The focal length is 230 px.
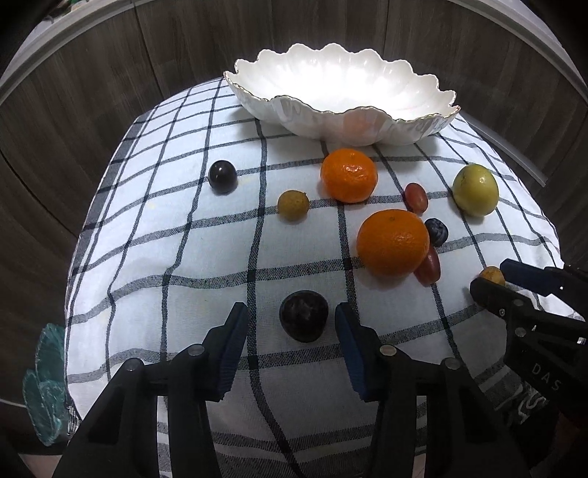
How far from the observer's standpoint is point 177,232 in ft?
0.54

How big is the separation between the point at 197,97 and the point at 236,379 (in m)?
0.41

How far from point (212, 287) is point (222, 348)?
0.07 metres

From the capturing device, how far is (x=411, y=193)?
161 millimetres

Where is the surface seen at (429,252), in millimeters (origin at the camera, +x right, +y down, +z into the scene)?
(93, 2, 130)

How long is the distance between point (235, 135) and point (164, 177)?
91 mm

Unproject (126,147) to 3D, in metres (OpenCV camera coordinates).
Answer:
(-0.236, -0.147, 0.237)

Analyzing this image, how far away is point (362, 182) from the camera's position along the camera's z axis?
0.493ft

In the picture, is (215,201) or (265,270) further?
(215,201)

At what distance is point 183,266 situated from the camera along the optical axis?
0.487 feet

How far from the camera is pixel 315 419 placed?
0.10 meters

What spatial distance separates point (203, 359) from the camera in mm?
68

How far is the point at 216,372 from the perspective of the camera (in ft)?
0.21

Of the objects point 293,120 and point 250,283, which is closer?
point 250,283

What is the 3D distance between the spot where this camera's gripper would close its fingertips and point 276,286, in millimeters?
17

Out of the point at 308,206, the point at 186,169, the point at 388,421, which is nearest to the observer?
the point at 388,421

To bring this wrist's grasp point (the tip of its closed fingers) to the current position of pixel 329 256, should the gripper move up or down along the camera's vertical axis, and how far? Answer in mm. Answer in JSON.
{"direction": "up", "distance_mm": 30}

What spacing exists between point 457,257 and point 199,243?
199 mm

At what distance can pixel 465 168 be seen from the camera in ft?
0.48

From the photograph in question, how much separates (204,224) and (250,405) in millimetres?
132

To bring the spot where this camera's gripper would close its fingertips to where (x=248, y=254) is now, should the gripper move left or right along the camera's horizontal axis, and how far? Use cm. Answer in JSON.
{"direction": "left", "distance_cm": 2.8}

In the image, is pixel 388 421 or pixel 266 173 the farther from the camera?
pixel 266 173

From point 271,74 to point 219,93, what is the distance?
102 mm

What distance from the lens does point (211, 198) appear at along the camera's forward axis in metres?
0.18

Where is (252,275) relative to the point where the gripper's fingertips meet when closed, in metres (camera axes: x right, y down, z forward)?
(-0.024, -0.018, 0.013)

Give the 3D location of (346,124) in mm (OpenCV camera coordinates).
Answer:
(42, -96, 151)

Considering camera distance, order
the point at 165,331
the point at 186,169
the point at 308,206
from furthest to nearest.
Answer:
the point at 186,169 → the point at 308,206 → the point at 165,331
